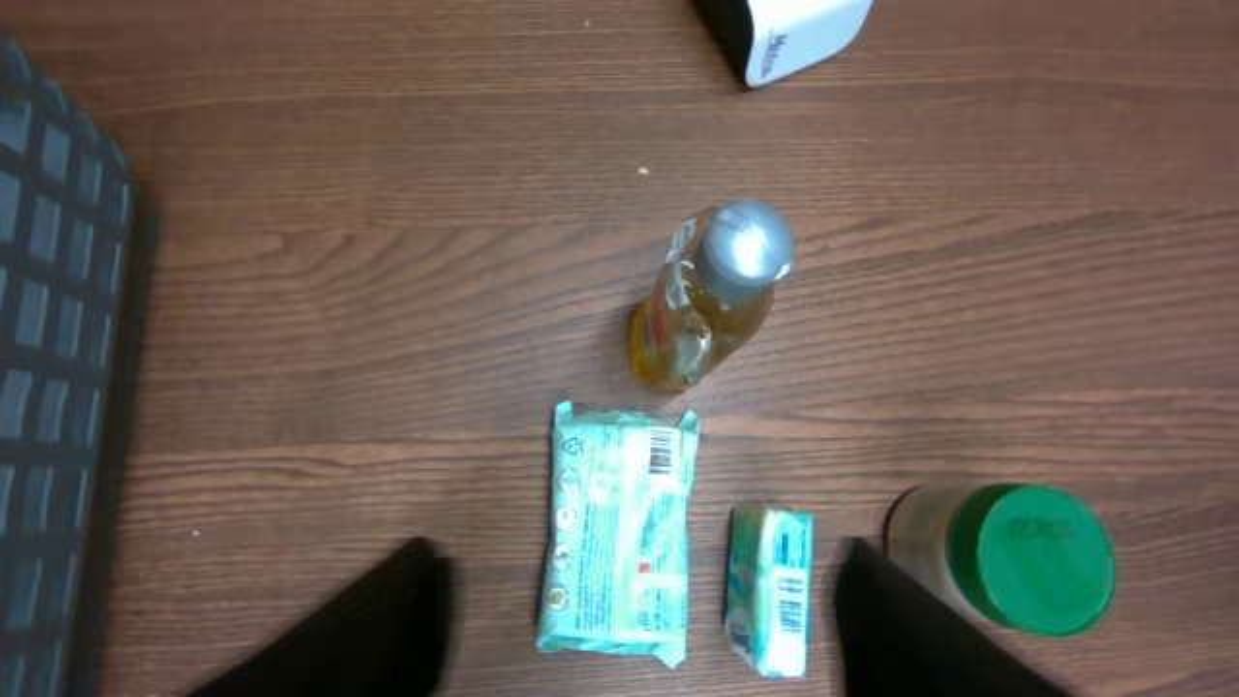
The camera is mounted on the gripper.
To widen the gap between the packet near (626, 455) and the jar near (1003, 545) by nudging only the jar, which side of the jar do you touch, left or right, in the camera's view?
left
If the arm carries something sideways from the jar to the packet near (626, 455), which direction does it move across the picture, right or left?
left
